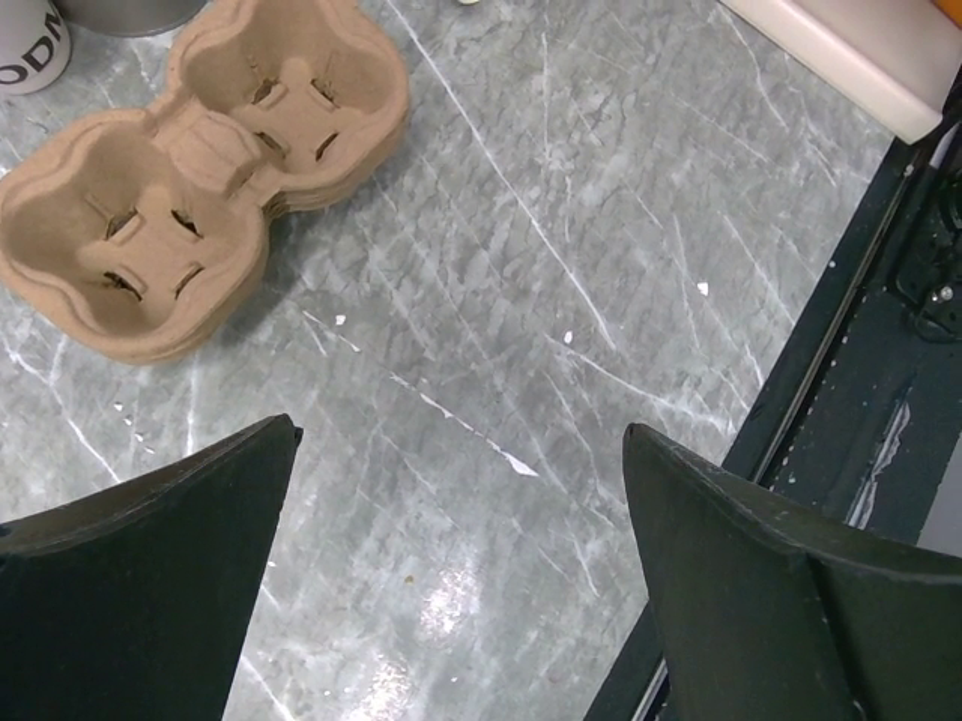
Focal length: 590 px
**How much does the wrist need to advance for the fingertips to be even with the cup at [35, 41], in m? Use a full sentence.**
Depth-wise, along the approach, the cup at [35, 41] lies in front of the fingers by 0.238 metres.

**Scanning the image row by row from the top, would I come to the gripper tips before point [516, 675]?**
Yes.

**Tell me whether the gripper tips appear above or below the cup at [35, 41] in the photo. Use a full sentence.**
In the photo, the gripper tips are below the cup at [35, 41].

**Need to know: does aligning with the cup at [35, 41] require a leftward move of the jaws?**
Yes.

